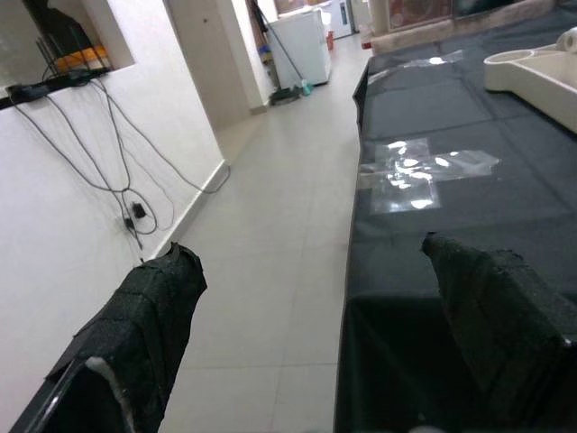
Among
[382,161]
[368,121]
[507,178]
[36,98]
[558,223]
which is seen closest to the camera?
[558,223]

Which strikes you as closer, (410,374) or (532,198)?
(410,374)

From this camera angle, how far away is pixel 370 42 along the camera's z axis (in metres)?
1.243

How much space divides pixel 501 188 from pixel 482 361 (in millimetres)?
296

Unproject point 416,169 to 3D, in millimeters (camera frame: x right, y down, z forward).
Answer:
(139, -57, 401)

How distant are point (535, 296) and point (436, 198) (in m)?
0.292

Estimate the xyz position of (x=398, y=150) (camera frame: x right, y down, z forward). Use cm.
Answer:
(13.6, -8.9, 45.6)

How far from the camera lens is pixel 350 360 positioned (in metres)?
0.237

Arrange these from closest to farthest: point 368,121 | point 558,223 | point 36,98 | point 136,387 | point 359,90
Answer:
point 136,387 → point 558,223 → point 368,121 → point 359,90 → point 36,98

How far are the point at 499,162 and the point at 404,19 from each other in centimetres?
102.9

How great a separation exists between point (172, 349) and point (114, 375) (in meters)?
0.021

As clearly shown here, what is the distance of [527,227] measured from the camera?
275 mm

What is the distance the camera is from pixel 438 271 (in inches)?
3.92

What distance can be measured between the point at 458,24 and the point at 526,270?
129.5 cm

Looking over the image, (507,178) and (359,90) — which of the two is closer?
(507,178)

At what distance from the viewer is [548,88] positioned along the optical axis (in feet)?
1.303

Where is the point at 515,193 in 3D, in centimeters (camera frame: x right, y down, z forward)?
(19.6, -2.5, 31.6)

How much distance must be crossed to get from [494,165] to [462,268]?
12.99 inches

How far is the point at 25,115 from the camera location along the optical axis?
1.153m

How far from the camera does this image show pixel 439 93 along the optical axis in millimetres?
604

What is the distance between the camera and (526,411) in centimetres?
6.7

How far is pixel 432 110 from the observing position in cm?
54.8

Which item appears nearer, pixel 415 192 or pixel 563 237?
pixel 563 237
